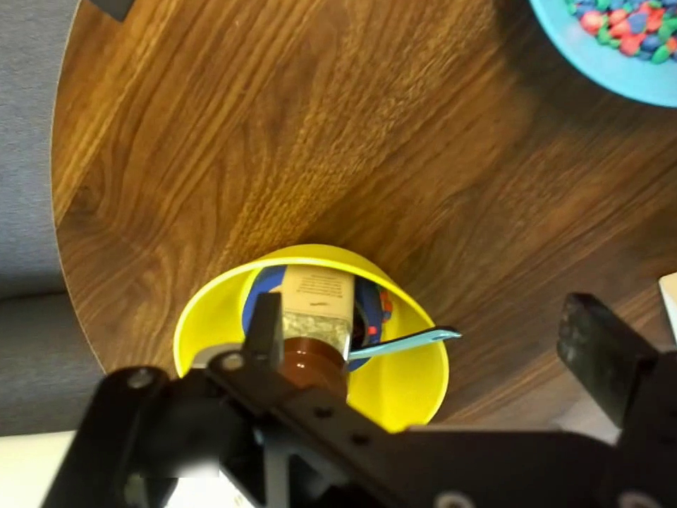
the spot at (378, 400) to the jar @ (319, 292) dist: 12.6 cm.
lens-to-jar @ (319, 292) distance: 28.1 cm.
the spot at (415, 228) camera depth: 34.3 cm.
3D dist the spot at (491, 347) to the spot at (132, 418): 33.8 cm.
